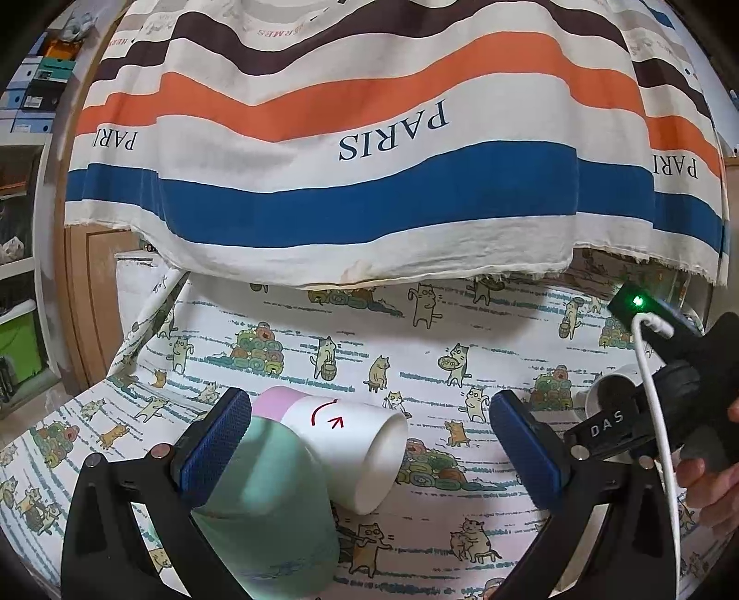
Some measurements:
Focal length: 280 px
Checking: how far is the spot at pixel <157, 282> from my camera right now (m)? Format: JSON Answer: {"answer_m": 0.333}
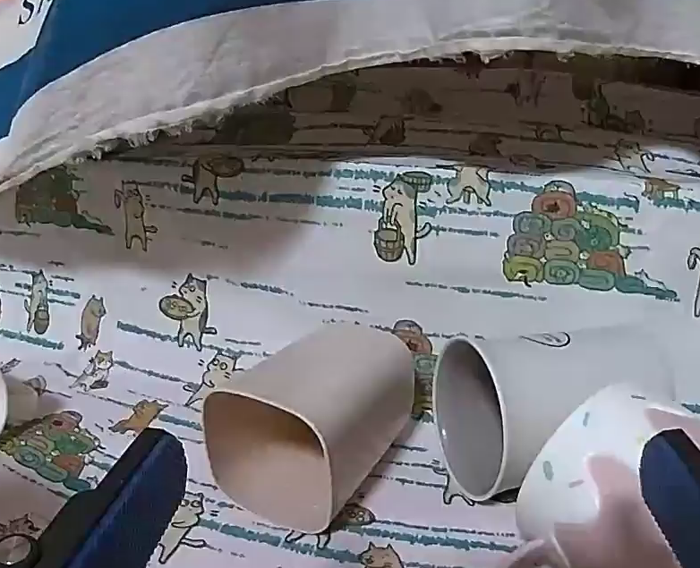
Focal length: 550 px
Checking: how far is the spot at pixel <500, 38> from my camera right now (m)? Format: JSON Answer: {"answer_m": 0.228}
